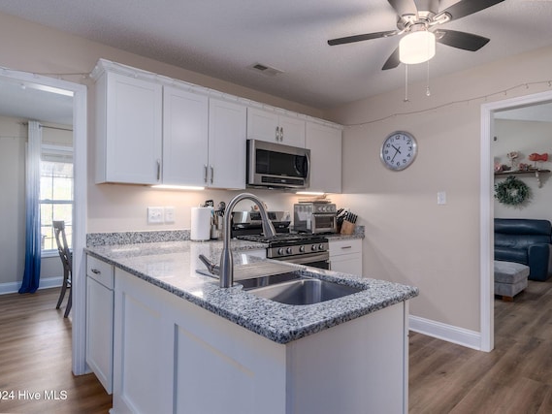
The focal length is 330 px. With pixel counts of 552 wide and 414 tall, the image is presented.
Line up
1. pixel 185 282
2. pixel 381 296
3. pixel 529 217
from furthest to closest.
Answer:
pixel 529 217
pixel 185 282
pixel 381 296

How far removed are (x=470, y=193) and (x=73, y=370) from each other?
11.2 ft

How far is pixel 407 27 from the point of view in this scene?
72.6 inches

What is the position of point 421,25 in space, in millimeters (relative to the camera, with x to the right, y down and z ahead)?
(823, -1023, 1817)

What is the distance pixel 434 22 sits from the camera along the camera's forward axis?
5.82 ft

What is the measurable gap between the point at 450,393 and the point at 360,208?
6.53 feet

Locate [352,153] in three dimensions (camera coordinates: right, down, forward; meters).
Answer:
(0.89, -0.62, 3.75)

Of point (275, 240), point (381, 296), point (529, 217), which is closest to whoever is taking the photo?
point (381, 296)

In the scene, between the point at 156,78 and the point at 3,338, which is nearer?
the point at 156,78

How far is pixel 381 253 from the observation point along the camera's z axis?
3.44 metres

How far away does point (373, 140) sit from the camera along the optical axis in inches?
139

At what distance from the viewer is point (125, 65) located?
7.95 feet

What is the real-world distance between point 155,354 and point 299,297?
0.65 metres

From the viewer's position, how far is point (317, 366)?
85 centimetres

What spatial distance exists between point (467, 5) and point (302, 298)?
159 centimetres

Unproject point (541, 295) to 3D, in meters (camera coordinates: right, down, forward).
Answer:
(3.58, 1.19, 4.26)

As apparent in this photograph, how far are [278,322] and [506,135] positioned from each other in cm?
720

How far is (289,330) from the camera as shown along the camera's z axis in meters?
0.76

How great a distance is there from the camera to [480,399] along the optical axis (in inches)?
78.1

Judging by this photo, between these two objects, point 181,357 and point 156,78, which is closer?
point 181,357

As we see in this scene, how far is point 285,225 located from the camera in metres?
3.50

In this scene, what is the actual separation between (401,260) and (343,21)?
2257mm

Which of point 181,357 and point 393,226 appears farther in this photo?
point 393,226
